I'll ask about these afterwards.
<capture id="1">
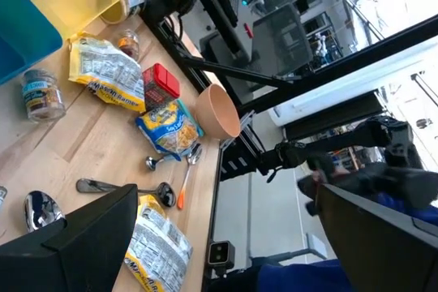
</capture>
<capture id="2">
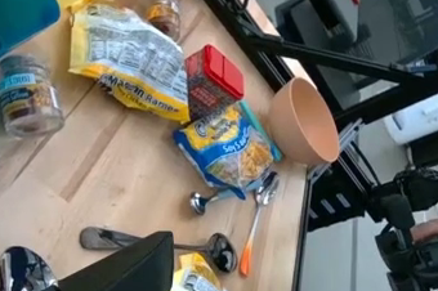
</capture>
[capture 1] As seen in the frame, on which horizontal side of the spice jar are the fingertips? right
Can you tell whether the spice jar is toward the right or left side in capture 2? left
